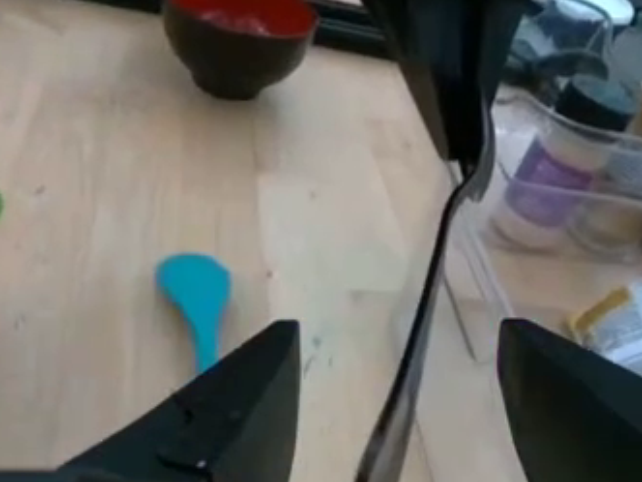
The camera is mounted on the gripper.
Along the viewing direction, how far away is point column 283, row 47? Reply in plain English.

Depth: 437 mm.

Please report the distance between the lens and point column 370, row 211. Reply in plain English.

I'd say 420 mm.

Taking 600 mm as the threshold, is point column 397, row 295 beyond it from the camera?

No

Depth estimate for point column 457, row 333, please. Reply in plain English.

357 mm or so.

